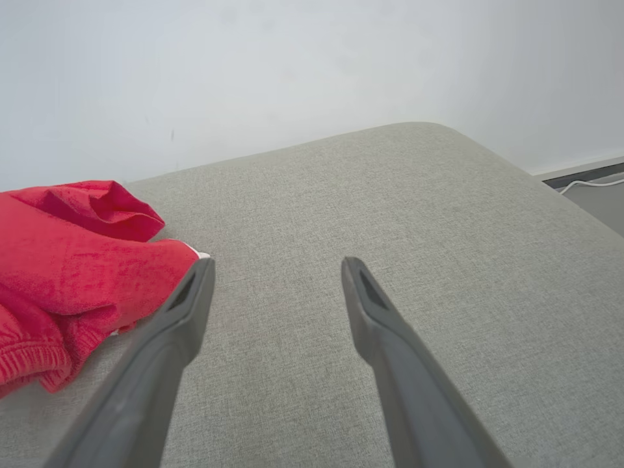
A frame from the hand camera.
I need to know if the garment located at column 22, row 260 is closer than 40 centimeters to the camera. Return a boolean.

true

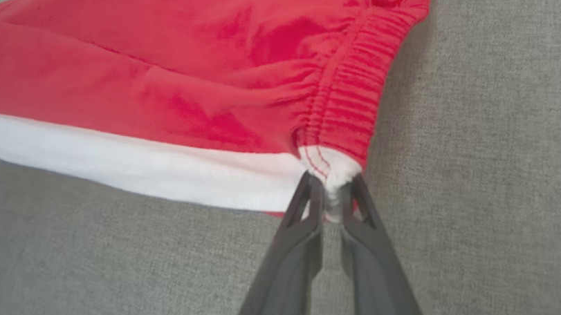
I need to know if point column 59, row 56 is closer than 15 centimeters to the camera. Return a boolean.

false

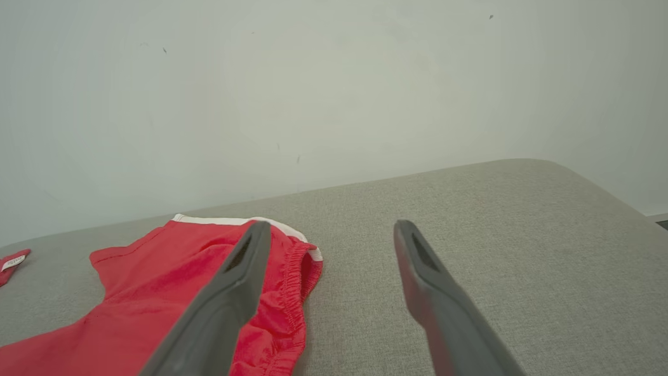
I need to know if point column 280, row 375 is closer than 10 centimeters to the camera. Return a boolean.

false

